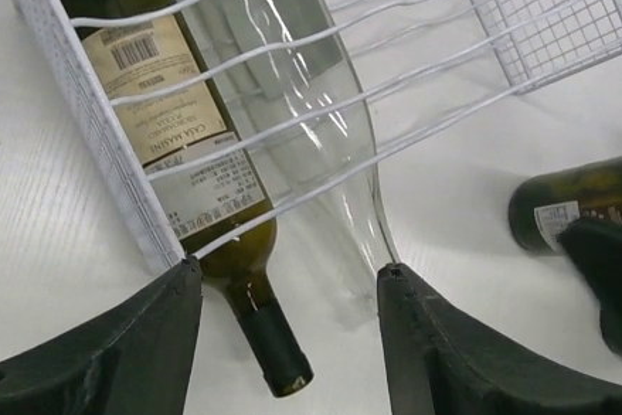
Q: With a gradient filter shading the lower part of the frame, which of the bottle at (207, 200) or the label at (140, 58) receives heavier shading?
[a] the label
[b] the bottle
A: b
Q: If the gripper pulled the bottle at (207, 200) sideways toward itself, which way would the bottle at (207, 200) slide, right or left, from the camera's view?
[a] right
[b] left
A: a
